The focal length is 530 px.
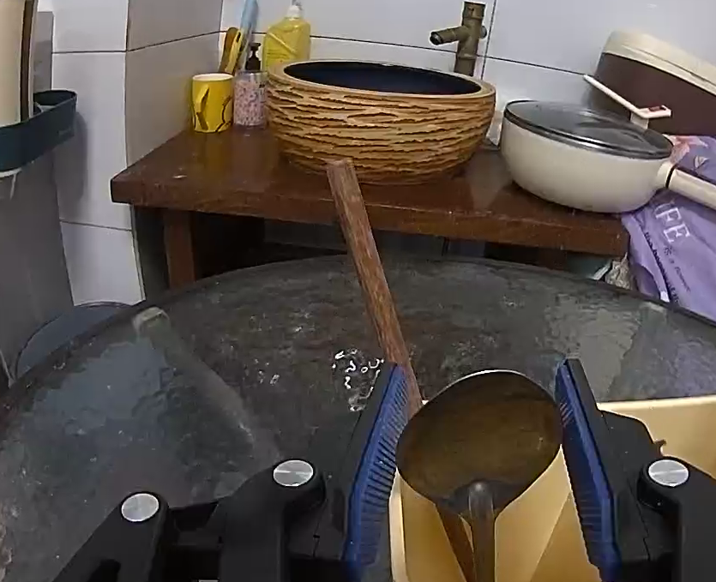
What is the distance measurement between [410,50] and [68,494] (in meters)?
1.015

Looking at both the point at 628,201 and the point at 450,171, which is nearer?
the point at 628,201

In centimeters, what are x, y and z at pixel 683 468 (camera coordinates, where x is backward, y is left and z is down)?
(-7.1, -5.1, 3.1)

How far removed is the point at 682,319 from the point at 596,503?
52.9 centimetres

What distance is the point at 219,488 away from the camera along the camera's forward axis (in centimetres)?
30.9

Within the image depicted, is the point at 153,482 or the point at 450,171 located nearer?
the point at 153,482

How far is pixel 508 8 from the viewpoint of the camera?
954 millimetres

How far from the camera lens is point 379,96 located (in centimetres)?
67.6

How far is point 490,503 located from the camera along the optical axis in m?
0.113

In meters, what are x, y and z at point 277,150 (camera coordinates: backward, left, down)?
(-0.897, 0.147, -0.240)

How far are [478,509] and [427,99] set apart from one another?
0.655 metres

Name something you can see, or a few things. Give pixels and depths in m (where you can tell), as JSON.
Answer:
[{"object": "metal spoon", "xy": [479, 443], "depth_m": 0.112}, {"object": "round glass table", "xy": [141, 434]}]

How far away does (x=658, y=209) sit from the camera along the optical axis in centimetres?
71.2

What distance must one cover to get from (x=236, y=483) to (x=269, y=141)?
28.91 inches

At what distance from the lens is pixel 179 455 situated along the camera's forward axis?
1.078 ft

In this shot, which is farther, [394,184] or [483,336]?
[394,184]

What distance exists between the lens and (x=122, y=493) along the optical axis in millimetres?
295

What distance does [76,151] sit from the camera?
79.1 centimetres
